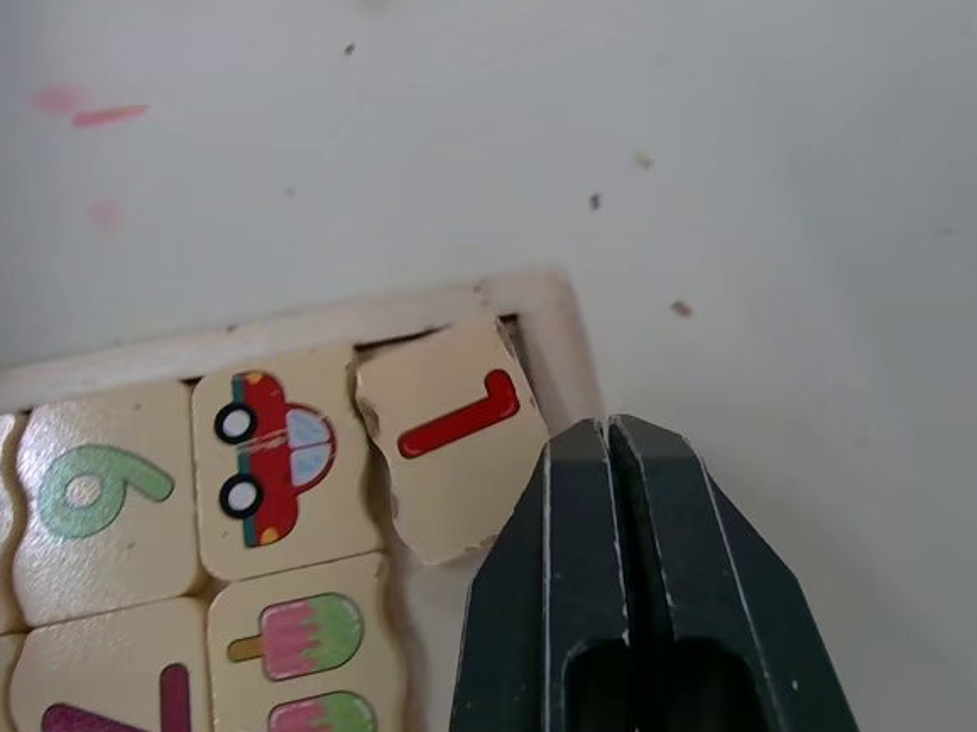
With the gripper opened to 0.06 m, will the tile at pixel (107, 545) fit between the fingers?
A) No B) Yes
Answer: B
